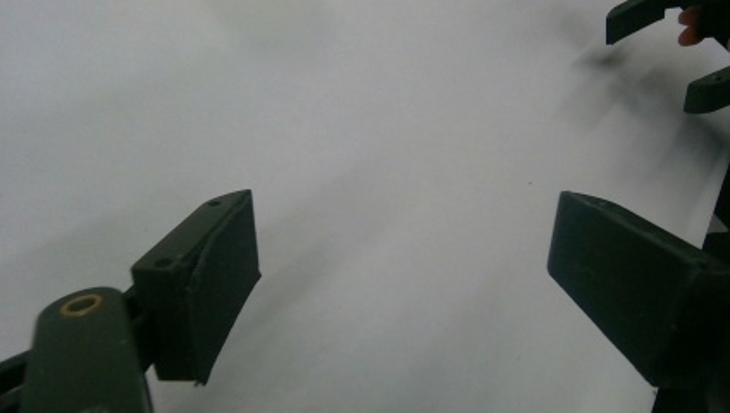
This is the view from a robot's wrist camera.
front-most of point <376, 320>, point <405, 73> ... point <376, 320>
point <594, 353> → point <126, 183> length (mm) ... 223
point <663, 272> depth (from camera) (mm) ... 70
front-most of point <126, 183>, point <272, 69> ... point <126, 183>
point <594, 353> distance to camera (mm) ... 182
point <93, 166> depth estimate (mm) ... 140
